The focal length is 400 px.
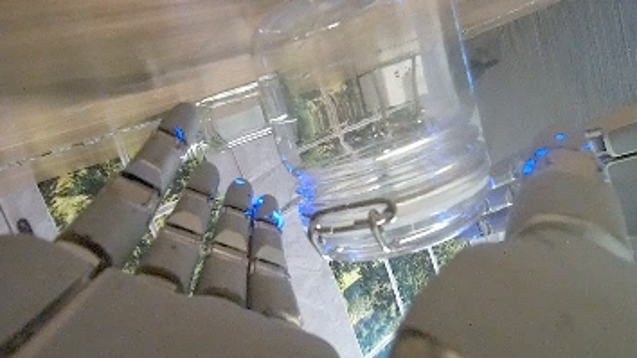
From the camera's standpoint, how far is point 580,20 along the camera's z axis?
157.8cm

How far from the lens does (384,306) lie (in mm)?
820

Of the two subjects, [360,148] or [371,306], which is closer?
[360,148]

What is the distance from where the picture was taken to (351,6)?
13.2cm

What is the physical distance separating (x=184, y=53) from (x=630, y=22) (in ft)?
5.886

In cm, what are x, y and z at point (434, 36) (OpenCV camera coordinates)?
(3.7, -4.2, 14.0)

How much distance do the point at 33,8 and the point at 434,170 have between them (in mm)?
119

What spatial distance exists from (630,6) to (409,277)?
50.41 inches

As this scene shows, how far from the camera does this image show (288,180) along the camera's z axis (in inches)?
28.53

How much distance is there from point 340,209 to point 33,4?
0.334ft

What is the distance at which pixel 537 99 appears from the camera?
66.41 inches

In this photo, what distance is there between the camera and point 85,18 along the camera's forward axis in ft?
0.307

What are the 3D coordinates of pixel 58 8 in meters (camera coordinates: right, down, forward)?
(-0.056, -0.034, 0.083)

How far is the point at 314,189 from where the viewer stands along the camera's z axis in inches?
5.87

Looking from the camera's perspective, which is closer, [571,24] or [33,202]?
[33,202]

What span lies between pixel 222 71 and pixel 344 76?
4.34 inches

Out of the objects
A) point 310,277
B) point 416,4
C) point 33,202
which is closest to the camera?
point 416,4

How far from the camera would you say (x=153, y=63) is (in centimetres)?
15.6

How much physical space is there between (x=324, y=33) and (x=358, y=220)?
59 mm

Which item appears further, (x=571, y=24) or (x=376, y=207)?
(x=571, y=24)

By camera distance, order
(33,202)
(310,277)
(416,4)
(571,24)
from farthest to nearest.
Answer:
1. (571,24)
2. (310,277)
3. (33,202)
4. (416,4)

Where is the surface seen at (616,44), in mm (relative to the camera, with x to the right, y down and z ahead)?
(1012, -423, 1546)

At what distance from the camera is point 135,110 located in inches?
9.62
